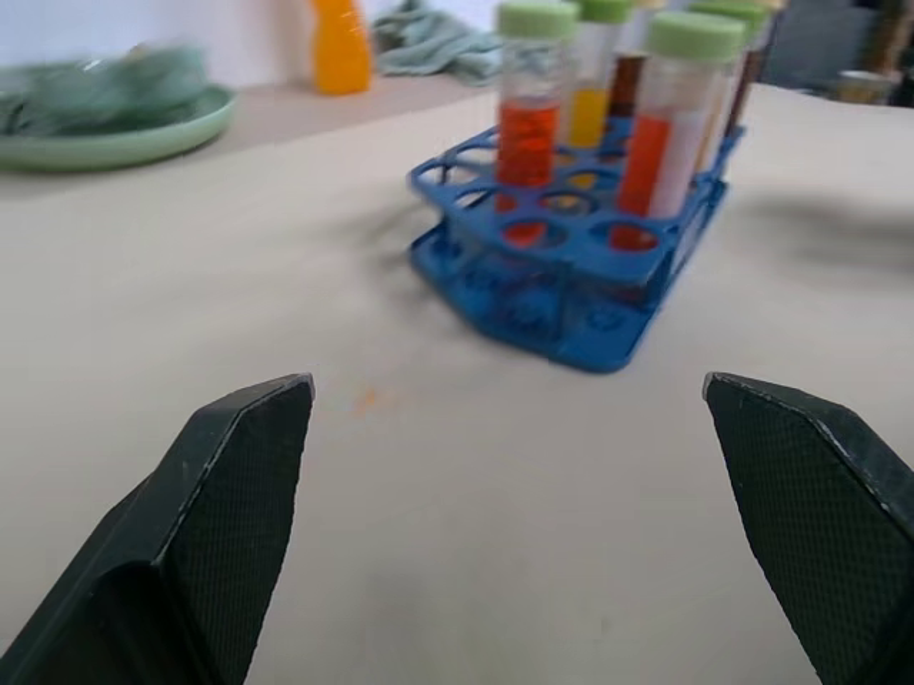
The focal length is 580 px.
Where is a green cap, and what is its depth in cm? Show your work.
Location: (693, 36)
Edges: (649, 30), (743, 43)
Span in pixels = sqrt((743 - 649)^2 + (43 - 30)^2) = 95 px
Actual span: about 3.3 cm
Distance from the camera = focal length * actual span / span in pixels = 580 * 3.3 / 95 = 20.1 cm
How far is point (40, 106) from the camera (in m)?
0.40
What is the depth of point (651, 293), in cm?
25.3
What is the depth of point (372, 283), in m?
0.27
